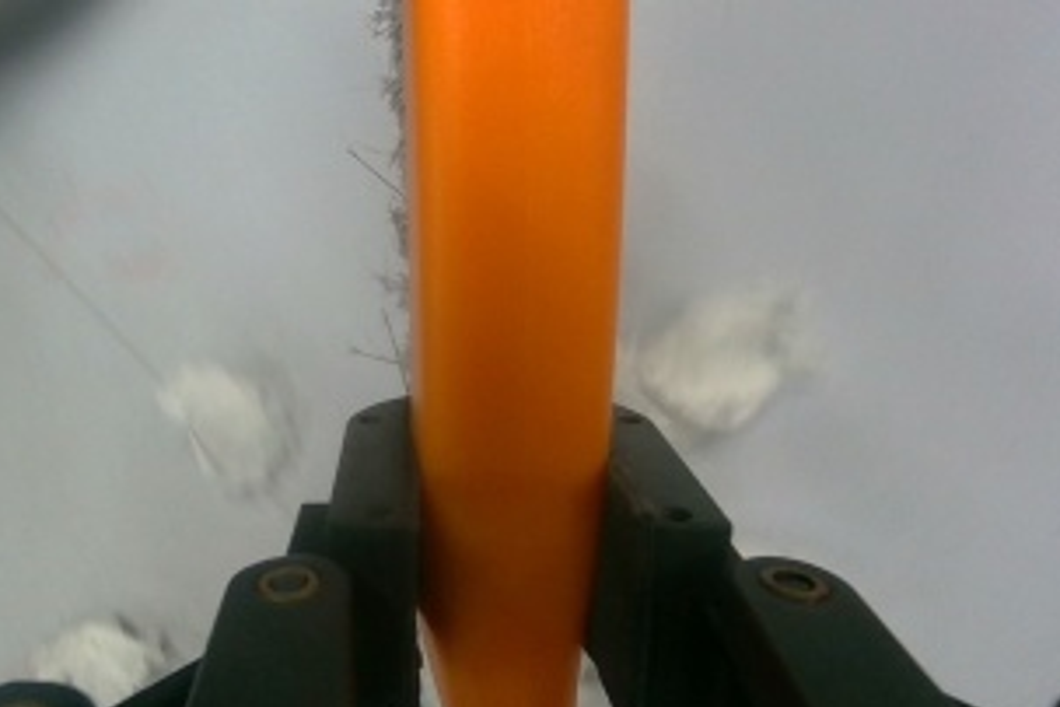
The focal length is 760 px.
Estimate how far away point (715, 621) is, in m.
0.07
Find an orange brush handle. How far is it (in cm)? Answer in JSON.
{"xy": [516, 61], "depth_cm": 7.4}
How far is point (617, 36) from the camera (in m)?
0.08
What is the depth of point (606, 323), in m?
0.08
